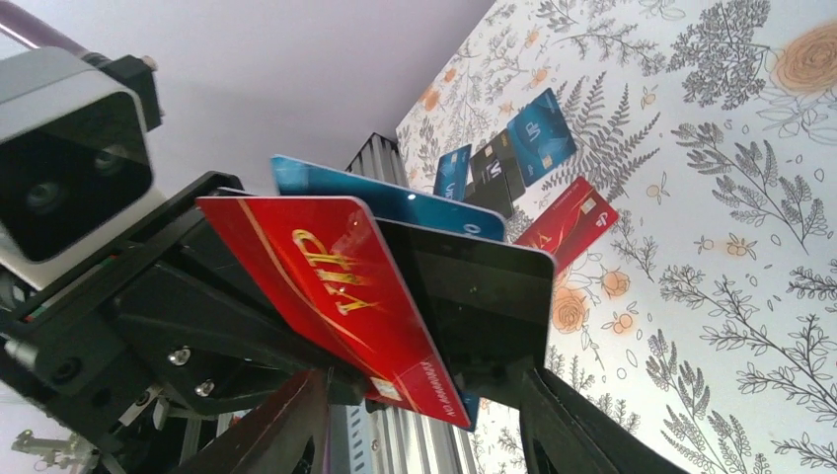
Prompt: Coming at the red card at (306, 244) from the side opposite the black VIP credit card at (493, 160): is that the right or left in the camera image?
Response: Left

Prompt: If the red card at (306, 244) and the black VIP credit card at (493, 160) were packed in a box in reverse order from how the photo shows them, which side would the red card at (306, 244) be on, left or right?
Response: Right

Prompt: Which fits the blank to make this true, closer to or farther from: 'the red card at (306, 244) is ___ the camera than the black VIP credit card at (493, 160)'?
Response: Closer to

